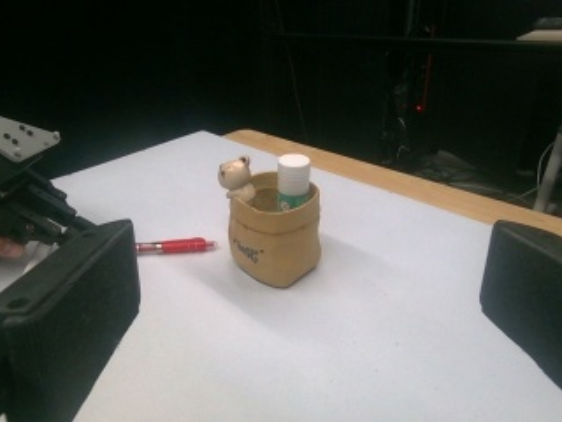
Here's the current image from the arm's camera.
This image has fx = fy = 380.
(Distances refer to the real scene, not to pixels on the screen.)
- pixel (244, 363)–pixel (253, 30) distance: 150 centimeters
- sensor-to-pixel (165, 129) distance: 131 centimeters
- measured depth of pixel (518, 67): 154 centimeters
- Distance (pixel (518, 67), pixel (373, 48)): 74 centimeters
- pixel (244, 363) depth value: 26 centimeters
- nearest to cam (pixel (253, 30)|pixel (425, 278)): pixel (425, 278)
